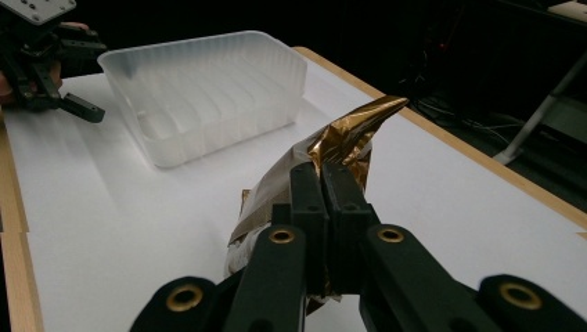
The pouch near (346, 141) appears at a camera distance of 12.8cm.
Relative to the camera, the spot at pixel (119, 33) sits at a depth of 109.6cm.
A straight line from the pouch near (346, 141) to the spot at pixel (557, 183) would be 191.1cm long.
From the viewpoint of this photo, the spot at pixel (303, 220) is 7.7cm away.
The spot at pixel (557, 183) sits 151.2cm from the camera.
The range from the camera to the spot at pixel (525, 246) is 34.6cm.
